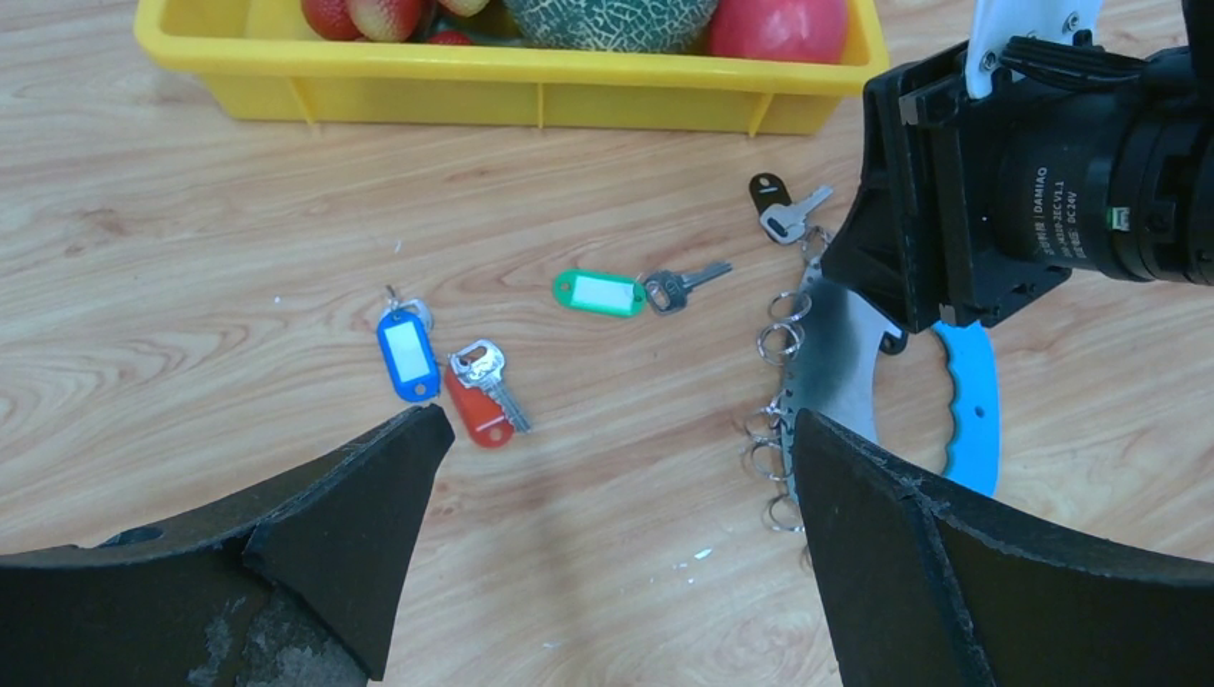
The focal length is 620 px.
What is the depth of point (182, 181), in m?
0.33
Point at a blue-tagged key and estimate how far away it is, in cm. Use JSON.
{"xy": [407, 349], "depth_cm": 30.1}
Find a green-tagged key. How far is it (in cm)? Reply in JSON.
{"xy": [609, 294], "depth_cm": 32.6}
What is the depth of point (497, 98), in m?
0.33
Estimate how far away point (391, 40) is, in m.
0.31
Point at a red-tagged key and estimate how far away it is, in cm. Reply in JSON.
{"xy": [483, 415], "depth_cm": 29.6}
